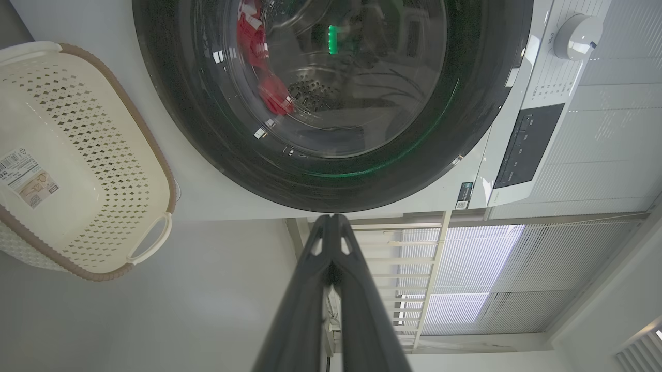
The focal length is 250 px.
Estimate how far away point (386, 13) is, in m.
0.35
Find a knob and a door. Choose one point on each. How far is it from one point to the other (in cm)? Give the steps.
Knob: pixel (576, 36), depth ≈ 31.8 cm
Door: pixel (207, 150), depth ≈ 41.0 cm
Difference across the image ≈ 55.3 cm
Depth difference = 41.0 - 31.8 = 9.2 cm
Total distance = √(difference across the image² + depth difference²) = √(55.3² + 9.2²) = 56.1 cm
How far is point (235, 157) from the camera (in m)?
0.43
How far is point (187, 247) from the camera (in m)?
0.75
